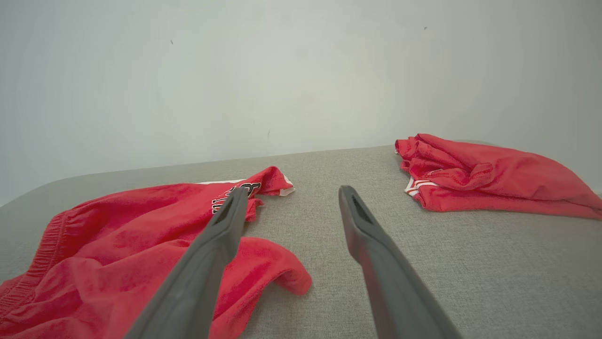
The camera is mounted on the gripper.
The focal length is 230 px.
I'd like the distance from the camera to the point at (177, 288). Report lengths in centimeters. Maybe 6.1 centimeters.
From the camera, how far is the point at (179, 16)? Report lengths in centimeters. Somewhere near 50.6 centimeters.
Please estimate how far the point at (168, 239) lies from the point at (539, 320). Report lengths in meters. approx 0.330 meters
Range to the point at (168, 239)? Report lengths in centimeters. The depth is 24.1 centimeters.
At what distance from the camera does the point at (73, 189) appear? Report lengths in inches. Estimated at 17.4 inches.
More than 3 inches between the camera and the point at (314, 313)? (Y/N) Y.
